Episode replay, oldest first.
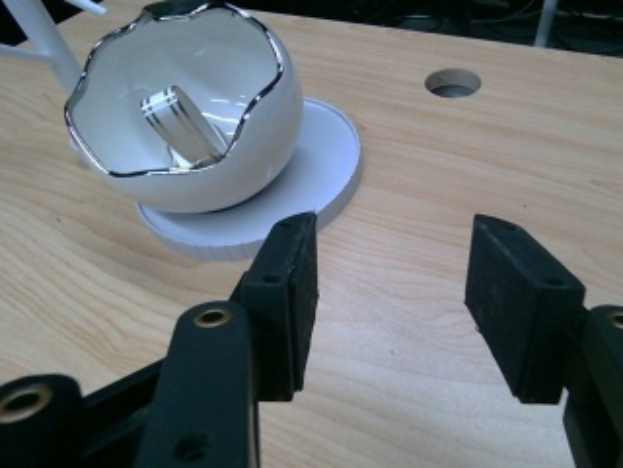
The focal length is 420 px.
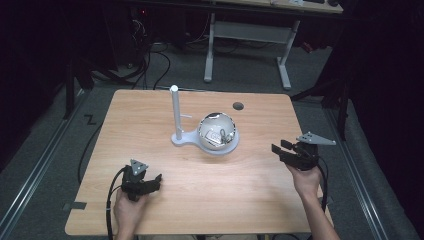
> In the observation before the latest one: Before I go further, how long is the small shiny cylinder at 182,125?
About 0.04 m.
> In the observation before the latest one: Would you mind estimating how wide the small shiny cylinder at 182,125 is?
My estimate is 0.02 m.
